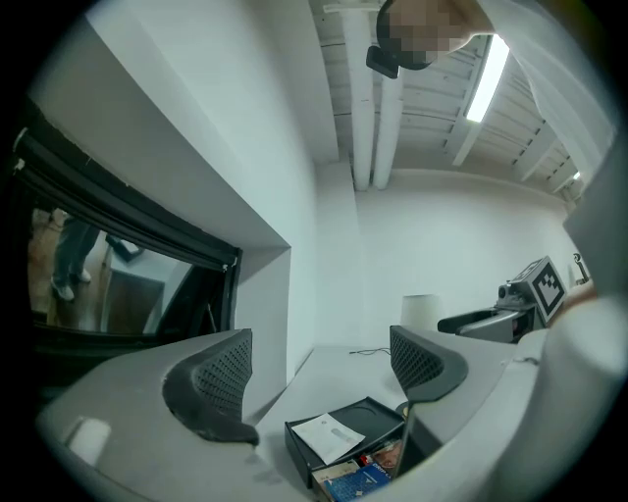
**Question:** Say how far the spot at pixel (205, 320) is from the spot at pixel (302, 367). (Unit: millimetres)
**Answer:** 542

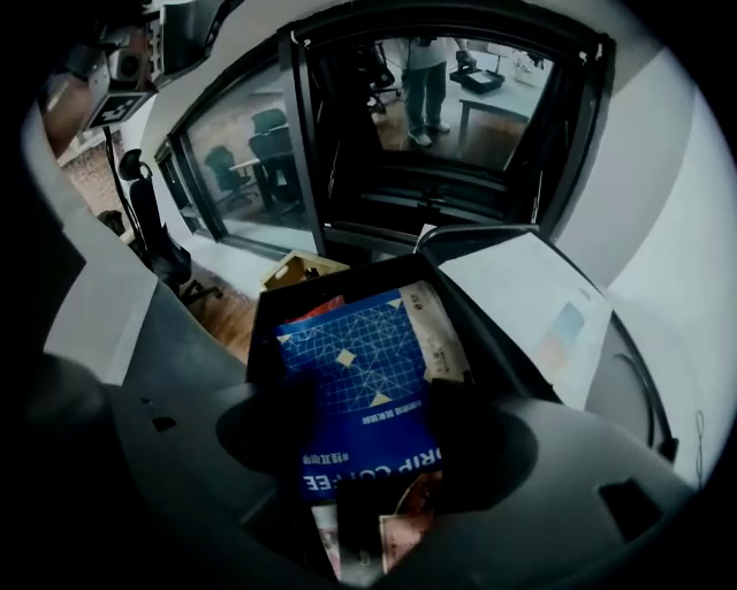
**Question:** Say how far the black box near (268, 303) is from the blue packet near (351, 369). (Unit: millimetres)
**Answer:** 80

